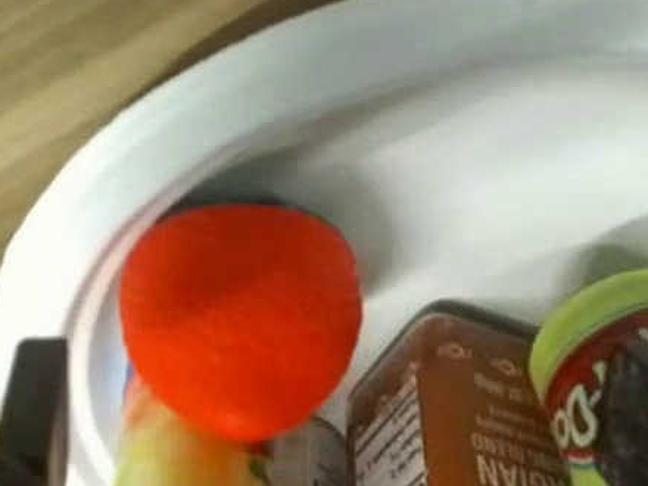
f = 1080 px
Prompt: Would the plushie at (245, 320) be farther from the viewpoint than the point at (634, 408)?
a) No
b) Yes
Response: b

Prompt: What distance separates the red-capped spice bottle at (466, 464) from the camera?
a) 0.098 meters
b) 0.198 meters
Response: b

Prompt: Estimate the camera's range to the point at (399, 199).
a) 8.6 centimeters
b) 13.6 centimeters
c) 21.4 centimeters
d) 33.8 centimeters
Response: c

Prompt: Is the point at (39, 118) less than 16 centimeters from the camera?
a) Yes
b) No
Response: b

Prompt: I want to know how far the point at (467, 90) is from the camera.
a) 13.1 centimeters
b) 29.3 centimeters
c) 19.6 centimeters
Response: c

